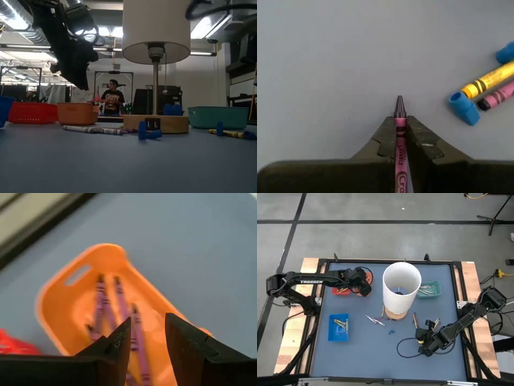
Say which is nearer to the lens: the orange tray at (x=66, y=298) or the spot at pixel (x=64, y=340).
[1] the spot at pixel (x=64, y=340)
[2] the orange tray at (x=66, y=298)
[1] the spot at pixel (x=64, y=340)
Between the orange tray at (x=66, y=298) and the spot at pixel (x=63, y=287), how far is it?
0.7 inches
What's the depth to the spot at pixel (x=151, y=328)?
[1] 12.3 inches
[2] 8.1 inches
[2] 8.1 inches
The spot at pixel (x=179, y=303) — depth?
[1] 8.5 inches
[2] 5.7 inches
[1] 8.5 inches
